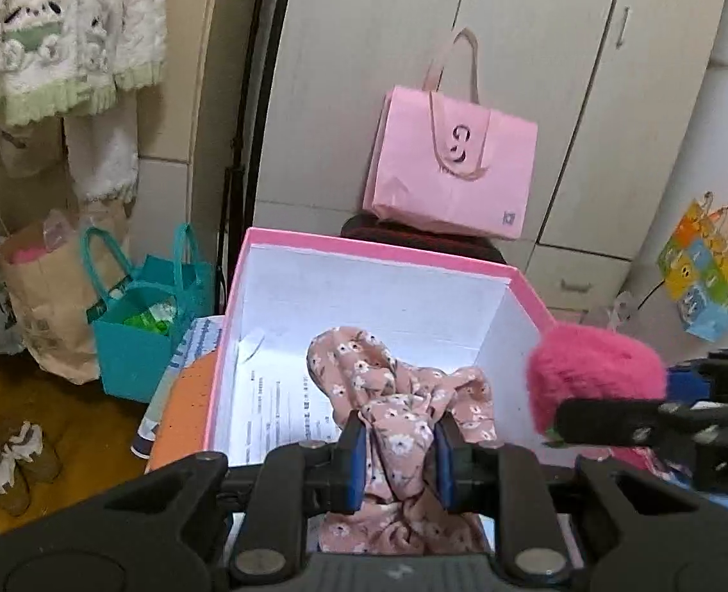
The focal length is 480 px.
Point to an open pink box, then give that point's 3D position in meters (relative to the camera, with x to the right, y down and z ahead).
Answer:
[372,249], at (0.006, -0.032, 0.334)

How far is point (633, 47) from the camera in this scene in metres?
0.887

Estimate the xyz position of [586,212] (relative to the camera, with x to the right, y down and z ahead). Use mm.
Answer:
(564, -218, 1119)

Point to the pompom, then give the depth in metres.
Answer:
(591,378), 0.163 metres

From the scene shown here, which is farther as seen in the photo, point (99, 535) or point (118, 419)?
point (118, 419)

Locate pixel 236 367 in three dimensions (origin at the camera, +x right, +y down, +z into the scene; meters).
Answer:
(-0.096, 0.053, 0.349)

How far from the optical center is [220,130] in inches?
44.63

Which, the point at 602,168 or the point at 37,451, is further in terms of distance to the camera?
the point at 602,168

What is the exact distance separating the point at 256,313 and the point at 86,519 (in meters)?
0.292

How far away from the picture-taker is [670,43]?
878mm

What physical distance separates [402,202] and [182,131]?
55.9 cm

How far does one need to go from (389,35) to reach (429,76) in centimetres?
11.9

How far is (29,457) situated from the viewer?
2.738 ft

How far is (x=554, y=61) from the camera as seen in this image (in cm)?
90.4

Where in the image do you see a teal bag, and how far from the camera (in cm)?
[134,338], 80.4 cm

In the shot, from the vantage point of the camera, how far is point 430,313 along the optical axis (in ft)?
1.203

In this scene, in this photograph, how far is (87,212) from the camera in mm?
903

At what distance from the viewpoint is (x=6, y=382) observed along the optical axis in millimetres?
1013

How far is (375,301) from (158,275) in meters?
0.812

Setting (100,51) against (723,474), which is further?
(100,51)

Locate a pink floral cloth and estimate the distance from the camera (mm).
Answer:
[391,390], 158 mm
